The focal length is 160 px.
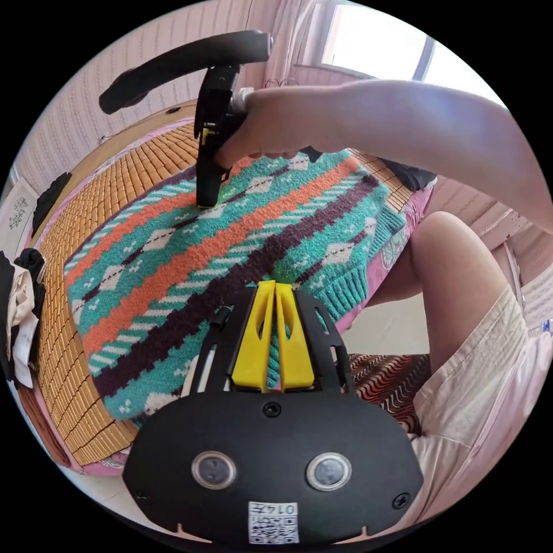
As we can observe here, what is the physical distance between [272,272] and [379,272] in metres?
0.20

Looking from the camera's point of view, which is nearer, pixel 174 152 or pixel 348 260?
pixel 348 260

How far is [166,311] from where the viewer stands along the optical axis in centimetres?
15.6

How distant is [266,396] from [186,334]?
13.8cm

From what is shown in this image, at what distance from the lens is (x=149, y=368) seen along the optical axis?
128 millimetres

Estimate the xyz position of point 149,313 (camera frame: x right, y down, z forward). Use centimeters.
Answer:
(-15.2, 3.6, 15.2)

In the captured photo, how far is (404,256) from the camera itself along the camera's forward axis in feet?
1.07

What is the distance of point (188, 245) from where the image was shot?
0.18 meters

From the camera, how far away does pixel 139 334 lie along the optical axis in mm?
141

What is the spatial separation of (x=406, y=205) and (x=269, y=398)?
0.51 metres

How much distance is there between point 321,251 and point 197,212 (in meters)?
0.18

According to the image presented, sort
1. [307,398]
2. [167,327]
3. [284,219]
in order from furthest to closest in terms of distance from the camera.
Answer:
[284,219], [167,327], [307,398]

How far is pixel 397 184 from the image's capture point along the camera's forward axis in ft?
1.18

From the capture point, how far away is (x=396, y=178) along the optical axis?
1.239 feet

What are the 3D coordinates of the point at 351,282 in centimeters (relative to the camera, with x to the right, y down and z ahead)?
(9.4, 0.0, 19.6)

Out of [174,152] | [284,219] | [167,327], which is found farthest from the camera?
[174,152]

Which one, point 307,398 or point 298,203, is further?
point 298,203

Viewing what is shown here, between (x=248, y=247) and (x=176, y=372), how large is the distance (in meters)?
0.17

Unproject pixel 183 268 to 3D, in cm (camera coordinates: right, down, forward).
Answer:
(-11.5, -1.7, 17.6)

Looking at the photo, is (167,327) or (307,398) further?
(167,327)

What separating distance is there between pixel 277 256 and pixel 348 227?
0.409ft

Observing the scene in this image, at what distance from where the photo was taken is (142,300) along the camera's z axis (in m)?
0.15

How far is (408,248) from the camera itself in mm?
313
